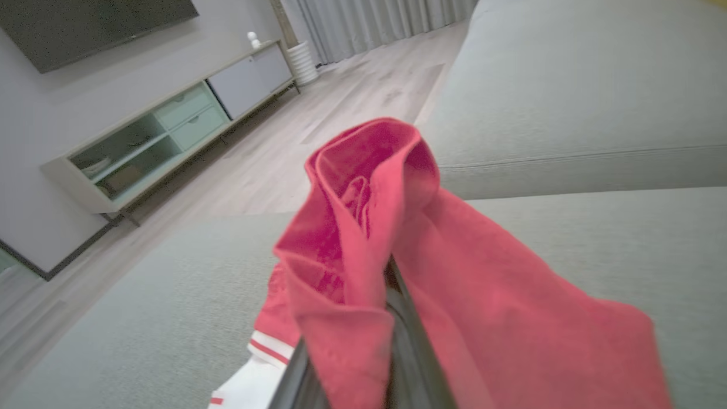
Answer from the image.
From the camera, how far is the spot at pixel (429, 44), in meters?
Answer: 2.623 m.
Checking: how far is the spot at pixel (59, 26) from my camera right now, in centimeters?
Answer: 157.0 cm.
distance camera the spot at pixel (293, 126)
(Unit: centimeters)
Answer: 211.2 cm.
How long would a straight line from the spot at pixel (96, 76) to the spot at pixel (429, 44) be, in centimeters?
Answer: 245.5 cm.
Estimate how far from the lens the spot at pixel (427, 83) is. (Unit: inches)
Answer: 72.1 in.
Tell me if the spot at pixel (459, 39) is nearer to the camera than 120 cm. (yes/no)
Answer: No.
